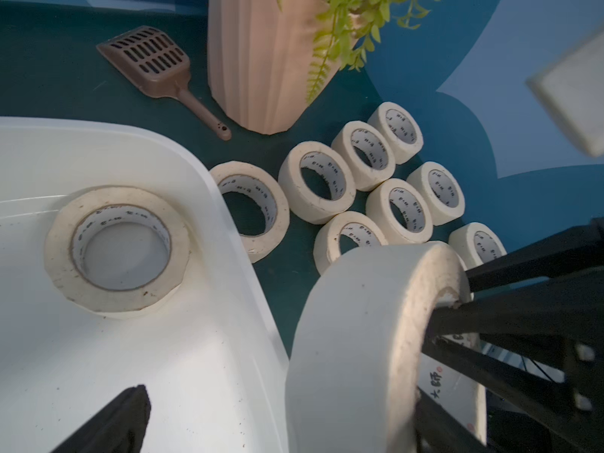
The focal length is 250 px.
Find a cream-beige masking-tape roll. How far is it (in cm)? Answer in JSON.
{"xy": [358, 139], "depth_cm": 43.6}
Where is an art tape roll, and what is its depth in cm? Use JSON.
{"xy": [107, 206], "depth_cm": 22.9}
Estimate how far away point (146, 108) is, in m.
0.321
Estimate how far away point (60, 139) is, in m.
0.203
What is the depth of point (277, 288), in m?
0.312
